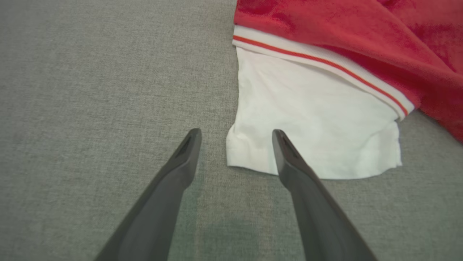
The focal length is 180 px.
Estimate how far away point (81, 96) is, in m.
0.12
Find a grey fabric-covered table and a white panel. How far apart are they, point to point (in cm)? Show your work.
Grey fabric-covered table: at (90, 108), depth ≈ 12.2 cm
White panel: at (311, 119), depth ≈ 12.7 cm
Gap across the image ≈ 15.8 cm
Depth gap = 12.7 - 12.2 = 0.5 cm
Distance = sqrt(gap across the image^2 + depth gap^2) = sqrt(15.8^2 + 0.5^2) = 15.8 cm
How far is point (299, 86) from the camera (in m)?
0.14
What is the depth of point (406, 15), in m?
0.13
